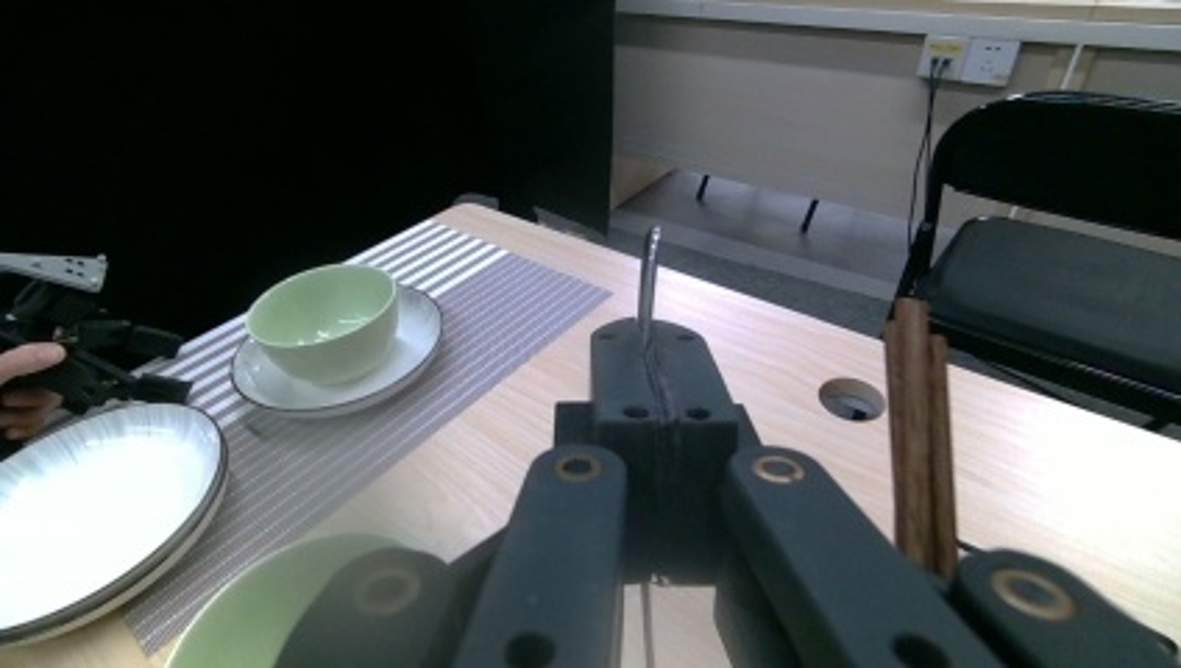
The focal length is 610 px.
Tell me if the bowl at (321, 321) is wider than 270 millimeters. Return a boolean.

False

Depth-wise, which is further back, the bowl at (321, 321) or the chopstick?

bowl

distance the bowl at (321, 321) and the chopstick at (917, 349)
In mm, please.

498

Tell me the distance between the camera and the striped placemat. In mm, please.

460

